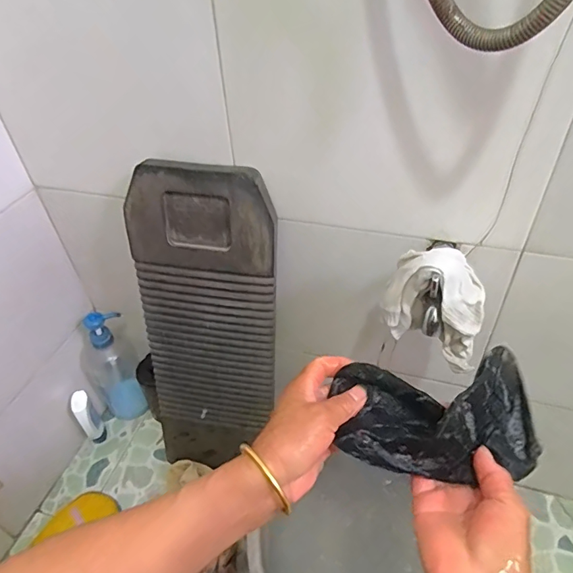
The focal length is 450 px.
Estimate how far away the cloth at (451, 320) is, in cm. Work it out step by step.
Endpoints: (452, 246), (453, 371)
Real size ≈ 12.5 cm
Size in the image = √((453 - 452)² + (371 - 246)²) = 125 px
Distance = focal length × real size / size in the image = 450 × 12.5 / 125 = 45.0 cm
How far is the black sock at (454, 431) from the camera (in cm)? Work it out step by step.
Endpoints: (333, 441), (532, 418)
Real size ≈ 15.9 cm
Size in the image = √((532 - 333)² + (441 - 418)²) = 200 px
Distance = focal length × real size / size in the image = 450 × 15.9 / 200 = 35.8 cm
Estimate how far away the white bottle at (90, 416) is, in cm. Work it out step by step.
Endpoints: (73, 392), (102, 442)
Real size ≈ 10.5 cm
Size in the image = √((102 - 73)² + (442 - 392)²) = 58 px
Distance = focal length × real size / size in the image = 450 × 10.5 / 58 = 81.5 cm
